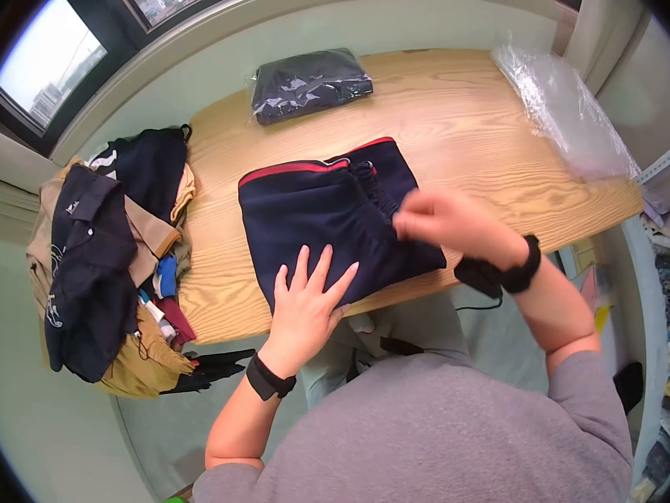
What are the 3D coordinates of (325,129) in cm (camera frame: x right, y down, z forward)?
(-2.0, -23.3, 45.4)

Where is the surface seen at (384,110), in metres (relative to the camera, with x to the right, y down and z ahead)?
(0.095, -0.282, 0.451)

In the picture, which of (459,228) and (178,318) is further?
(178,318)

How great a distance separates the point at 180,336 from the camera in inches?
15.56

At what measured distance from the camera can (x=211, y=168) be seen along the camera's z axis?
0.480m

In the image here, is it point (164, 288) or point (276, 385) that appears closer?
point (276, 385)

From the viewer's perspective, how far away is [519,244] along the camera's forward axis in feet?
0.661

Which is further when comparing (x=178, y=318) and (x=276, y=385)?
(x=178, y=318)

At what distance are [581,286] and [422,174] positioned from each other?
1.092 m

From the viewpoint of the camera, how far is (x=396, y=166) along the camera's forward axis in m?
0.378

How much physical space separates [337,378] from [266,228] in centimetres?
34.7

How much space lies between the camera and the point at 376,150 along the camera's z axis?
0.382 meters

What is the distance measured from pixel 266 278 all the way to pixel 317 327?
4.48 inches

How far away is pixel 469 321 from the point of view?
97.2 centimetres

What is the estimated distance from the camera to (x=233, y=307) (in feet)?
1.270

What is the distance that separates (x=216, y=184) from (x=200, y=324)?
0.876ft

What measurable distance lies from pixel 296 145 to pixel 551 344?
1.704 ft

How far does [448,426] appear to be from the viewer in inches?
6.71

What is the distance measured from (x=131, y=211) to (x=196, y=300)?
0.742 ft

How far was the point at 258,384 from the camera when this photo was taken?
26.9cm

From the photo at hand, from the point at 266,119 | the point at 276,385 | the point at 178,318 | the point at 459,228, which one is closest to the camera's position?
the point at 459,228

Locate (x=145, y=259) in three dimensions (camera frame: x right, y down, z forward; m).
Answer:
(-0.359, 0.011, 0.390)

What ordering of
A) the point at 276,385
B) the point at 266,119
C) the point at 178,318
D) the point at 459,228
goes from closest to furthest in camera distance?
1. the point at 459,228
2. the point at 276,385
3. the point at 178,318
4. the point at 266,119
